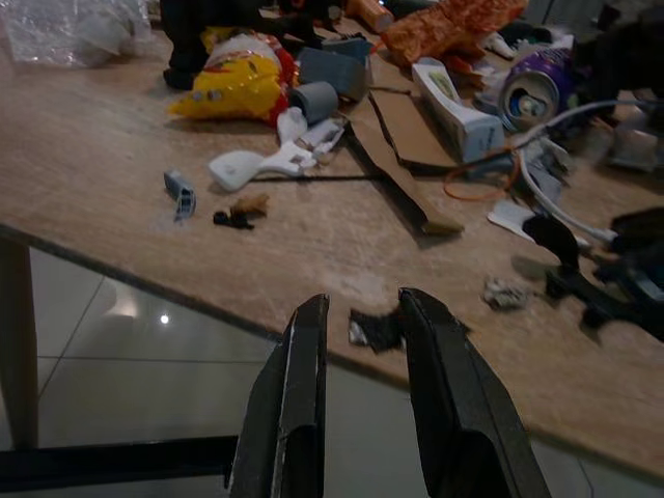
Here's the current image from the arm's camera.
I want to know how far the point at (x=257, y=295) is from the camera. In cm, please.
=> 19.1 cm
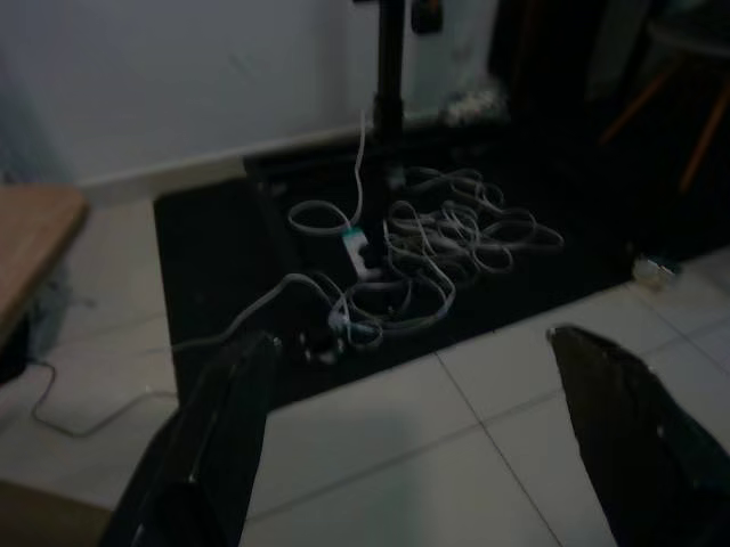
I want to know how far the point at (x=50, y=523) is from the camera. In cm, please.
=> 38.7 cm
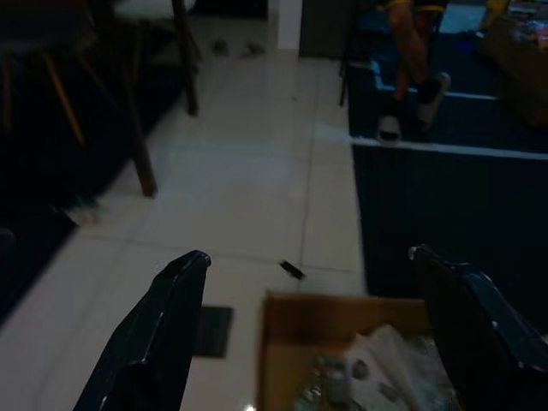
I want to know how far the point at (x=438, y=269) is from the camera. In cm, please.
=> 9.5 cm
